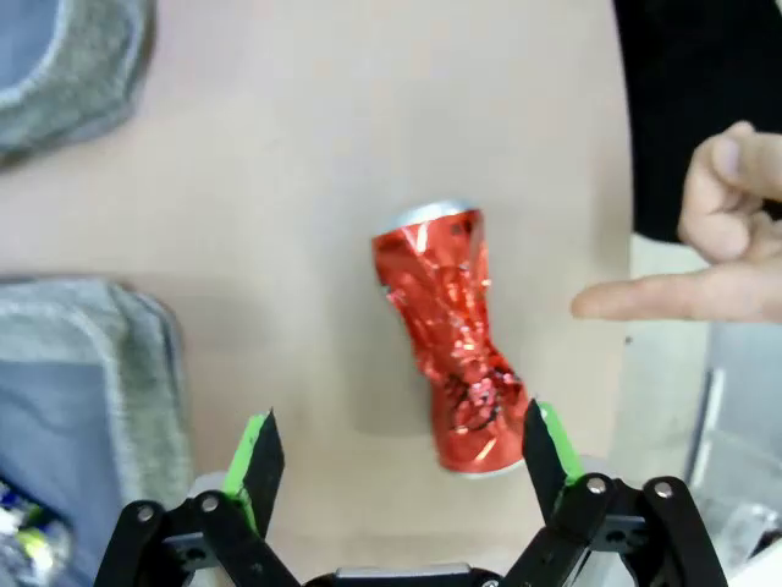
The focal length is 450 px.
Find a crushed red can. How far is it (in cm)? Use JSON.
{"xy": [455, 336], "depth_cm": 17.9}
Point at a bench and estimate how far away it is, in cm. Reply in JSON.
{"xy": [306, 147], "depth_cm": 20.9}
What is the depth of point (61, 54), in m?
0.119
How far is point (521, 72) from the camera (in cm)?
21.7
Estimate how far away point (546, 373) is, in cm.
24.1
